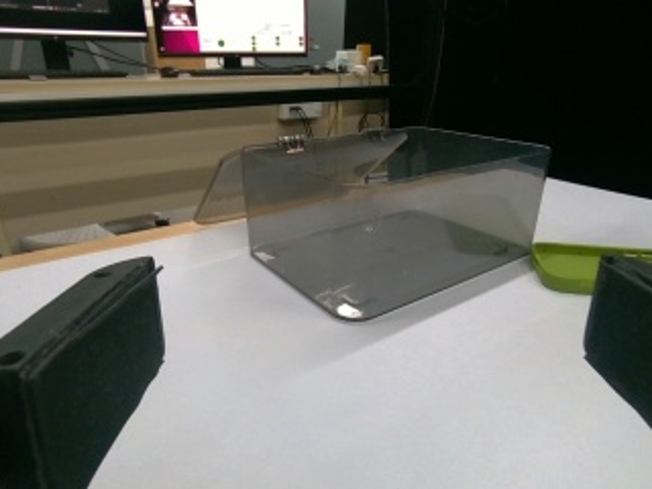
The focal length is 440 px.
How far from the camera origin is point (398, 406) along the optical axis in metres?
0.231

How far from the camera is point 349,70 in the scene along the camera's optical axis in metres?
1.958

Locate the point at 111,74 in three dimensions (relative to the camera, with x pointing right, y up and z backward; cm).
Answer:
(-72.3, 57.3, -148.0)

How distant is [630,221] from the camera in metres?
0.503

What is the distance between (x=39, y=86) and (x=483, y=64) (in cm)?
132.7

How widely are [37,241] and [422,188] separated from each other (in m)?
1.379

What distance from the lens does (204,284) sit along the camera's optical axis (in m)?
0.362

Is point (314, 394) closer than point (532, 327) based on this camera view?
Yes

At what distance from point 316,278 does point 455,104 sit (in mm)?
1387

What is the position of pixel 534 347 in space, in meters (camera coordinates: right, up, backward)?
(0.132, -0.065, -0.278)

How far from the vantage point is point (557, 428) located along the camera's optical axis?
0.707 feet

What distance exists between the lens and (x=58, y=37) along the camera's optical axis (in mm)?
1510

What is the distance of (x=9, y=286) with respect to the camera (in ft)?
1.170

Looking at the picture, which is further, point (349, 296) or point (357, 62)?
point (357, 62)

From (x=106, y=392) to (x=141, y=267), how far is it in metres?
0.023

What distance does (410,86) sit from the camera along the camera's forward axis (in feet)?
5.010

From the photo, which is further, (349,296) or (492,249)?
(492,249)

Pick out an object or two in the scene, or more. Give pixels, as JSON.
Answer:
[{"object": "green phone case", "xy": [569, 269]}, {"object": "clear smoky plastic box", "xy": [384, 219]}]
